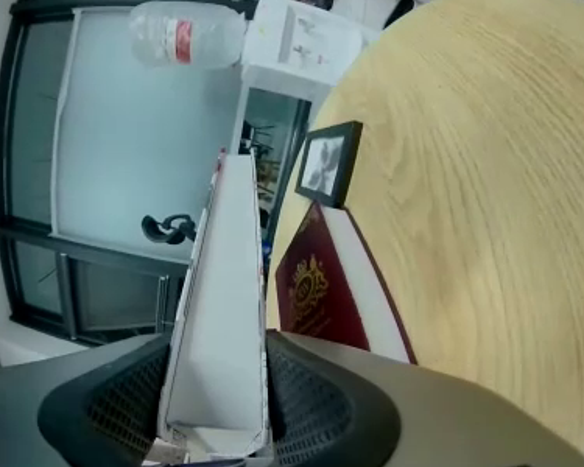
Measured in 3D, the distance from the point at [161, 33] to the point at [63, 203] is 131.0 cm.
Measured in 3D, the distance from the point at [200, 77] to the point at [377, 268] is 144.9 cm.
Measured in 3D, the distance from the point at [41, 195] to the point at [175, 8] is 160.0 cm.
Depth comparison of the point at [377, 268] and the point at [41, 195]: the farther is the point at [41, 195].
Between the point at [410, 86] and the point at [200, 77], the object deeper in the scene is the point at [200, 77].
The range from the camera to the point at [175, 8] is 57.2 cm.
